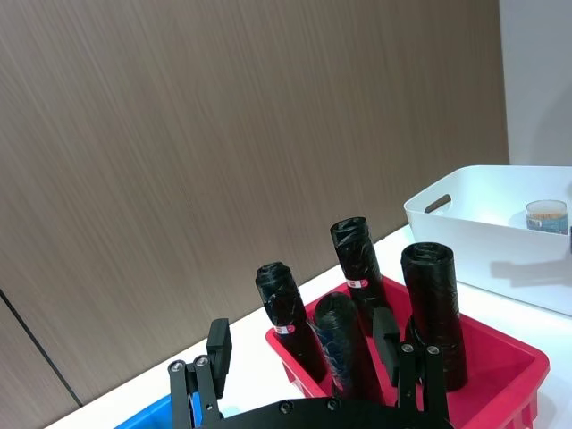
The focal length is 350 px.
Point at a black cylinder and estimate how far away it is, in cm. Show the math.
Position in the image: (427, 264)
Endpoints: (412, 319), (459, 314)
Span in the image = sqrt((459 - 412)^2 + (319 - 314)^2) = 47 px
Actual span ≈ 4.5 cm
Distance from the camera = focal length * actual span / span in the image = 350 * 4.5 / 47 = 33.5 cm
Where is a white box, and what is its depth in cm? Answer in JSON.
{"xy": [503, 258], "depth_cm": 44.0}
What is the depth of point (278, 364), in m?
0.488
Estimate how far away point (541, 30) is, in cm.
70.0
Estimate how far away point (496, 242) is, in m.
0.438
